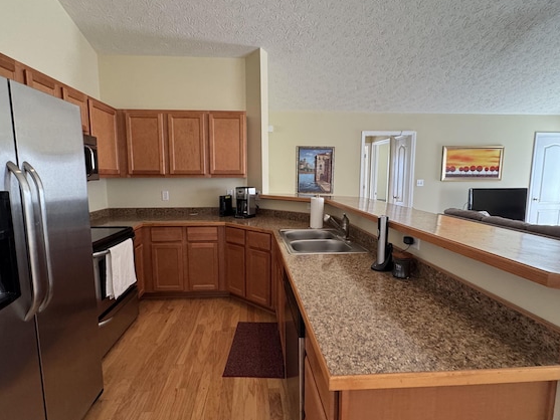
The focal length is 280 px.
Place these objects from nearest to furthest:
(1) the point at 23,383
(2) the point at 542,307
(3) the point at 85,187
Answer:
(2) the point at 542,307
(1) the point at 23,383
(3) the point at 85,187

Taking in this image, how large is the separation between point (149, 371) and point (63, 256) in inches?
43.8

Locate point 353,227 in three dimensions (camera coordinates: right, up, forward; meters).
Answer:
(0.56, -0.14, 2.17)

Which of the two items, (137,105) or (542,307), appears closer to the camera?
(542,307)

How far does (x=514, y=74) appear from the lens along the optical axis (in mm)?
4034

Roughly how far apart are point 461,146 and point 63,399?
6.18 meters

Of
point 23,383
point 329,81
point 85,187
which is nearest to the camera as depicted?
point 23,383

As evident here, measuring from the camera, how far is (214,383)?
6.07 ft

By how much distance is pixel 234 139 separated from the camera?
3262 millimetres

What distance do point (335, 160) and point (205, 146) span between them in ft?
8.50

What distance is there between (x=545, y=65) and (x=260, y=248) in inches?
179

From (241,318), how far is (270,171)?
288 centimetres

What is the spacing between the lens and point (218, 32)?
290cm

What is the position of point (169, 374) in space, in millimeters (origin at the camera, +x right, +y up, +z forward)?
(-773, -1145, 1925)

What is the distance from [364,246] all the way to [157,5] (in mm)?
2808

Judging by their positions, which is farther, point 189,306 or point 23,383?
point 189,306

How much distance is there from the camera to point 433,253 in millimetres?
1287

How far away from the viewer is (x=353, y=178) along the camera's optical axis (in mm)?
5091

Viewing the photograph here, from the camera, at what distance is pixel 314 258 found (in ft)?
5.57

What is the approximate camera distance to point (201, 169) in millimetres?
3260

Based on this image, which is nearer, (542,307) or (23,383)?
(542,307)

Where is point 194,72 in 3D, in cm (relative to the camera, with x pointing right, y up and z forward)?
(-104, 165, 334)

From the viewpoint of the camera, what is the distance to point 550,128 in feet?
17.5
